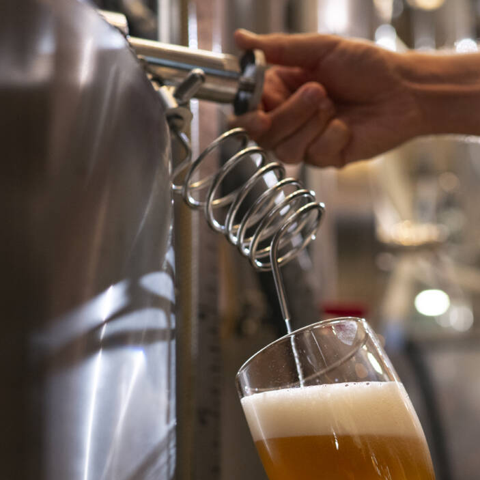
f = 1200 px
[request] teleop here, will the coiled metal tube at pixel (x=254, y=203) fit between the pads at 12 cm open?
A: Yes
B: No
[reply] A
